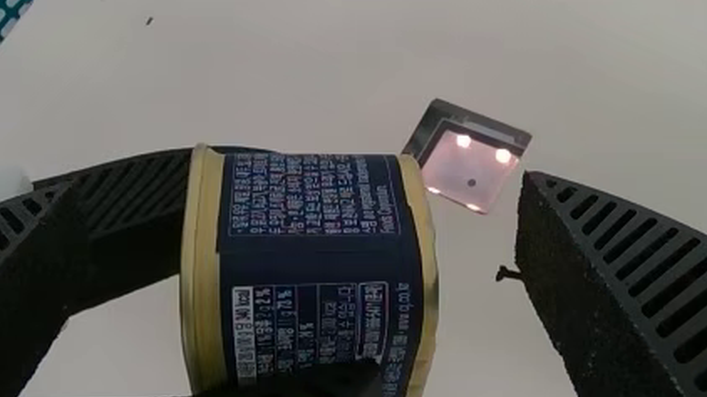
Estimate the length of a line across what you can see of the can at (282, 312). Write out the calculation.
True span ≈ 5.0 cm
Endpoints: (182, 308), (436, 320)
Apparent span = √((436 − 182)² + (320 − 308)²) = 254 px
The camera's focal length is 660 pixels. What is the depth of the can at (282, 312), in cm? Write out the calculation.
Depth = focal length × true span ÷ apparent span = 660 × 5.0 ÷ 254 = 13.0 cm
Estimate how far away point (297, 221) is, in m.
0.13
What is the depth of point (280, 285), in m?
0.13
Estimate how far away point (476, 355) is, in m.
0.32
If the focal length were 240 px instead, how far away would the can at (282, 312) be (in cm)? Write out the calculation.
Depth = focal length × true span ÷ apparent span = 240 × 5.0 ÷ 254 = 4.7 cm
